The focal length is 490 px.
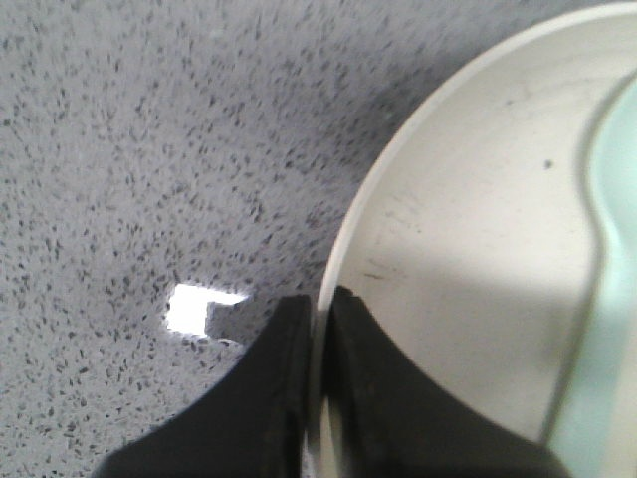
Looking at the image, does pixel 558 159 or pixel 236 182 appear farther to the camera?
pixel 236 182

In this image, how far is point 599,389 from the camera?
0.16 metres

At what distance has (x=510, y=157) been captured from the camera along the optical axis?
14.7 cm

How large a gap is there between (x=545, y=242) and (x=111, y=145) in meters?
0.15

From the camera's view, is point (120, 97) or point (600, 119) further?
point (120, 97)

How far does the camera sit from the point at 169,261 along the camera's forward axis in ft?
0.57

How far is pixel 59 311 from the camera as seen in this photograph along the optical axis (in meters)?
0.18

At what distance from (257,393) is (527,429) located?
124mm

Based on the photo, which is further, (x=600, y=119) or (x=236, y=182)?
(x=236, y=182)

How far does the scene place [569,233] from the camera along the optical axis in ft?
0.51

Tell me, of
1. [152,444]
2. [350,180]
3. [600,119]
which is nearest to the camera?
[152,444]

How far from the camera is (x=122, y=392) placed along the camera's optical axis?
0.571ft

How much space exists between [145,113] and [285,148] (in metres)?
0.05

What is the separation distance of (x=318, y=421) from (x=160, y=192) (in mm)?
99

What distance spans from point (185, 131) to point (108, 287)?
6.2cm

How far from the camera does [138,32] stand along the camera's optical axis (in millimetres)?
176

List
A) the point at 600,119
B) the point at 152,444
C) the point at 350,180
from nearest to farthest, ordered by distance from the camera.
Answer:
the point at 152,444
the point at 600,119
the point at 350,180

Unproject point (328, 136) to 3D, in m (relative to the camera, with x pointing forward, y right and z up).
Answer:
(0.172, 0.003, 0.028)

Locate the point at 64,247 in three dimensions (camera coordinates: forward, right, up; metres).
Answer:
(0.176, -0.091, -0.011)

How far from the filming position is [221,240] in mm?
173

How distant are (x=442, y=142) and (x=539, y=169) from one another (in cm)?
3.3

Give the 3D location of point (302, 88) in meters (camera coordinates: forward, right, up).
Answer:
(0.173, -0.006, 0.045)

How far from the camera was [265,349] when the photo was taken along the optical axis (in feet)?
0.30
